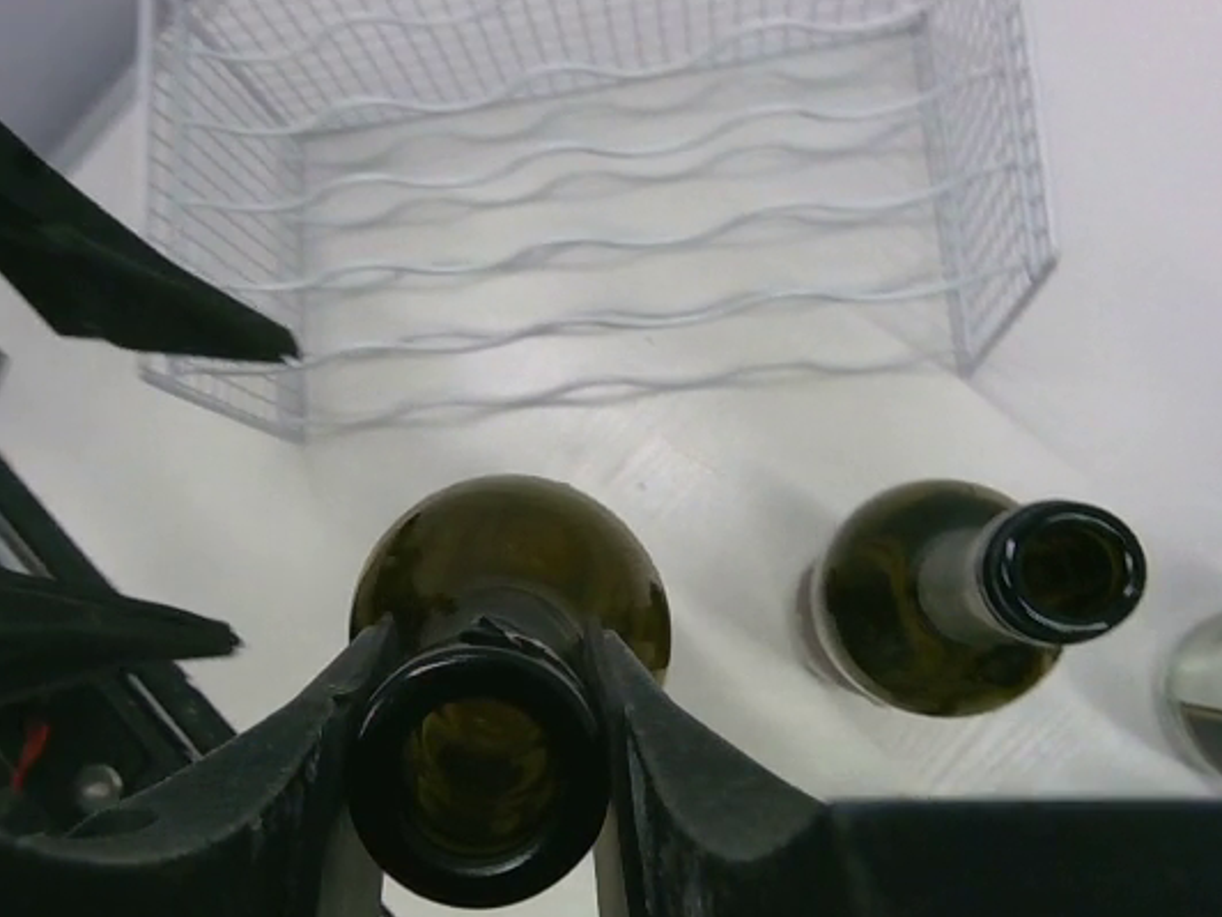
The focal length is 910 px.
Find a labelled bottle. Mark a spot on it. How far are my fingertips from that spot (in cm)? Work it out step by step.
Where the fingertips would meet: pixel (492, 643), depth ≈ 14.9 cm
Labelled bottle: pixel (1209, 686), depth ≈ 36.6 cm
Ahead = object depth − fingertip depth = 36.6 − 14.9 = 21.7 cm
Right of the fingertips ≈ 28.6 cm
Down from the fingertips ≈ 4.7 cm
Distance = √(ahead² + right² + down²) = √(21.7² + 28.6² + 4.7²) = 36.2 cm
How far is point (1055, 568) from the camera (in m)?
0.176
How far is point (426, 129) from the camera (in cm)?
54.2
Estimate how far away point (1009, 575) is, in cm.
17.8
